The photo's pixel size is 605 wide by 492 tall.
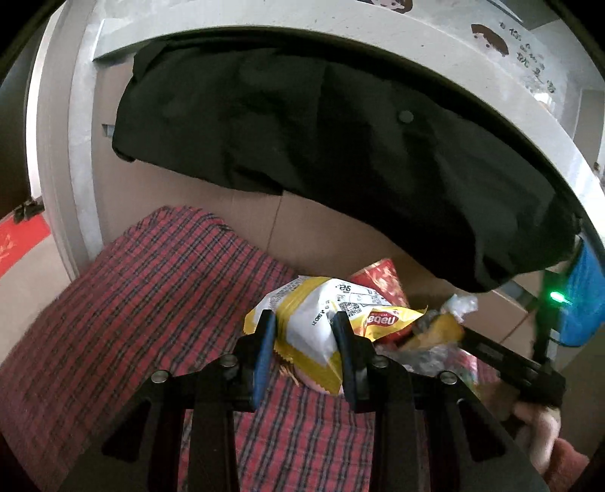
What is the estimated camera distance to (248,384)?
6.8cm

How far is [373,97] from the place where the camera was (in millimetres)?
173

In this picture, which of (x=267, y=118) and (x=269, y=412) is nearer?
(x=269, y=412)

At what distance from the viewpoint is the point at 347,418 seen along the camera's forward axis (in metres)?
0.172

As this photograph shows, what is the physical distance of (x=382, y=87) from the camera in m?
0.168

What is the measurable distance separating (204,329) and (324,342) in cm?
14.9

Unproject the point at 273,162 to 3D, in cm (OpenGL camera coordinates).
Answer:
(-3.2, 10.2, -24.0)

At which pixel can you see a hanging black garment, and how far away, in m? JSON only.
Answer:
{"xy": [340, 151], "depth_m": 0.210}

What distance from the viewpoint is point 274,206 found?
0.938ft

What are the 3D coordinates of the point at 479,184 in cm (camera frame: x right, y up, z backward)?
(16.6, 6.7, -16.5)

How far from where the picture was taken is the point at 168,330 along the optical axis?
0.609 feet

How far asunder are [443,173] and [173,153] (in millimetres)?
298

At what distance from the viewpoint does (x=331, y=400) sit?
18.4 cm

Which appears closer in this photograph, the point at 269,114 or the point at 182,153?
the point at 269,114

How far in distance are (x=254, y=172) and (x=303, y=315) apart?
192 millimetres

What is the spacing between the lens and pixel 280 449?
13.6 cm

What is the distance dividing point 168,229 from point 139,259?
57 mm

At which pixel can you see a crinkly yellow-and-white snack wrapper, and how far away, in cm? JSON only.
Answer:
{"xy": [314, 322], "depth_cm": 10.8}

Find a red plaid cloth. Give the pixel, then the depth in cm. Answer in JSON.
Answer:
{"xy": [125, 303], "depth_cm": 18.3}

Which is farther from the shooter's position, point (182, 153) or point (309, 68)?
point (182, 153)
